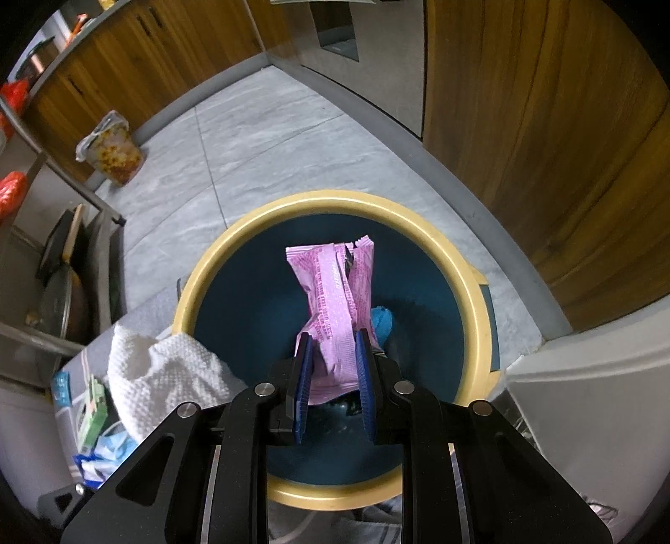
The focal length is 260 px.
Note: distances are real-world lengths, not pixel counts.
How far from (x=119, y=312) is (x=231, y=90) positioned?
3.534 ft

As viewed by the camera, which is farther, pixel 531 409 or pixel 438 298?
pixel 531 409

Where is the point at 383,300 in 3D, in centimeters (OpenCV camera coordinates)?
(6.2, 3.1, 33.1)

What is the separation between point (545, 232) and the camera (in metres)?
0.26

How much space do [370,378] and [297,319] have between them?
22.9 centimetres

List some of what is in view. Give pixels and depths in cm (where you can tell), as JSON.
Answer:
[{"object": "filled bag", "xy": [111, 151]}, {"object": "metal rack", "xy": [102, 266]}, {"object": "blue scrap", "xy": [383, 320], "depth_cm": 32.9}, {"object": "pink wrapper", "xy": [335, 293], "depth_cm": 13.2}]

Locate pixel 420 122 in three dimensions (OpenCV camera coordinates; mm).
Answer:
(156, -284, 397)

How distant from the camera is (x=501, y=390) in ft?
1.14

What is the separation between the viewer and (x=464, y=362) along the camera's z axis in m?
0.16

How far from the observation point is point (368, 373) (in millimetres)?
86

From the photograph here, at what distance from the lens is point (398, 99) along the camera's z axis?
40.5 cm

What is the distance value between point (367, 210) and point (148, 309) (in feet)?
0.91

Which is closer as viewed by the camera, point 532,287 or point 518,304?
point 532,287

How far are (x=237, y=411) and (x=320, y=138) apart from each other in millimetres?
715

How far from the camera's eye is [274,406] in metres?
0.07

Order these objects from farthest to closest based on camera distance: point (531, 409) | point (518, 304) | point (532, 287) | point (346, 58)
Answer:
point (346, 58) > point (518, 304) > point (532, 287) > point (531, 409)

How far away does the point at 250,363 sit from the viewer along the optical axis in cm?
26.0

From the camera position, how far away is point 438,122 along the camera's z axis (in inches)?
13.85
